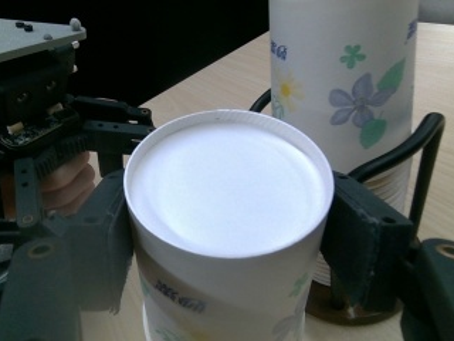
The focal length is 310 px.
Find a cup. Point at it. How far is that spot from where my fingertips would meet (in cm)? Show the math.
Where the fingertips would meet: pixel (221, 188), depth ≈ 11.2 cm
Cup: pixel (229, 174), depth ≈ 8.3 cm
Forward = object depth − fingertip depth = 8.3 − 11.2 = -2.9 cm
Right of the fingertips ≈ 0.0 cm
Down from the fingertips ≈ -0.5 cm
Distance = √(forward² + right² + down²) = √((-2.9)² + 0.0² + (-0.5)²) = 2.9 cm
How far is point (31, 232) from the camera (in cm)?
14.5
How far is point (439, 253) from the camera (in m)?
0.063
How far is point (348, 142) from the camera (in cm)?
13.1
